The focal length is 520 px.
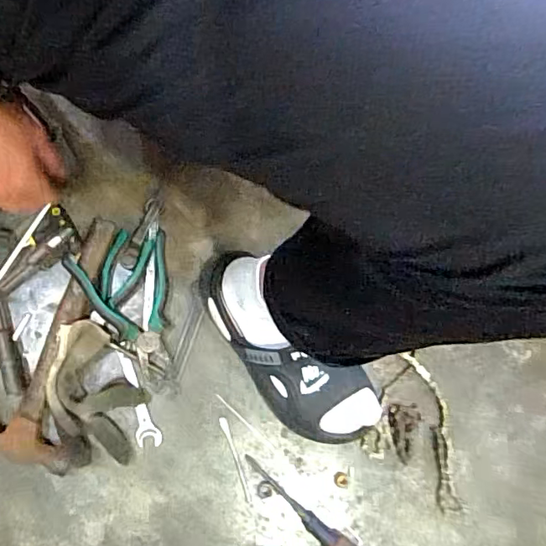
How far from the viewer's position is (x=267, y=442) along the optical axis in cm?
66.8

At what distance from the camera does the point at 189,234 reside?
2.312ft

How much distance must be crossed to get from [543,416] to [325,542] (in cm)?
32.6

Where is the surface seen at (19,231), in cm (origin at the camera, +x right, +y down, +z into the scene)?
(-33.6, -5.5, 66.0)

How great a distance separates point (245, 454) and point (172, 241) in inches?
11.45

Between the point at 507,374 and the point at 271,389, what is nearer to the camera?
the point at 271,389

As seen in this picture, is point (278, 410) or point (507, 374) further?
point (507, 374)

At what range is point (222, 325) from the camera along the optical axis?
0.658 meters

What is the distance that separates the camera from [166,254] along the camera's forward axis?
689 millimetres

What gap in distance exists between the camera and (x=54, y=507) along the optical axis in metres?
0.613

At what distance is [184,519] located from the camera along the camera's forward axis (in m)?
0.633

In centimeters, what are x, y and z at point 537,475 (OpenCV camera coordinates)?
(33.1, 25.9, 70.8)

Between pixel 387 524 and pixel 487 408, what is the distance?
0.648 ft

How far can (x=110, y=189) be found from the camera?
701mm

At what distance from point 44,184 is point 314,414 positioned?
15.94 inches

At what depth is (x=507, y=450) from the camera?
2.319 feet

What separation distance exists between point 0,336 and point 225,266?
11.65 inches

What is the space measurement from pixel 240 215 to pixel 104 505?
41.3 centimetres

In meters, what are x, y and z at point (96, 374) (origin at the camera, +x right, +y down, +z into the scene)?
(-0.228, 0.130, 0.648)

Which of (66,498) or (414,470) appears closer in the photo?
(66,498)

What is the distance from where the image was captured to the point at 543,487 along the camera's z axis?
2.320 ft
